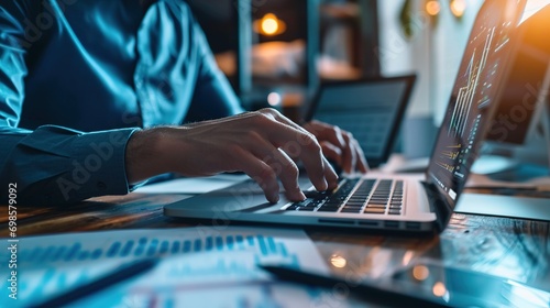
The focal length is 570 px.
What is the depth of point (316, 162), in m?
0.568
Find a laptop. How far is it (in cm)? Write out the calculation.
Position in the image: (365, 111)
Edges: (311, 103), (403, 117)
Span in the image = sqrt((403 - 311)^2 + (117 - 103)^2) = 93 px
Real span ≈ 16.8 cm
Depth = focal length * real span / span in the image = 570 * 16.8 / 93 = 103.0 cm
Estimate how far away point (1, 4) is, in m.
0.690
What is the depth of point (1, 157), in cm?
57.7
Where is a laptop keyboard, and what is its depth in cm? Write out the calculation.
Position in the image: (356, 198)
Edges: (286, 208), (402, 194)
Span in the image = sqrt((402 - 286)^2 + (208 - 194)^2) = 117 px
Real span ≈ 11.2 cm
Depth = focal length * real span / span in the image = 570 * 11.2 / 117 = 54.6 cm
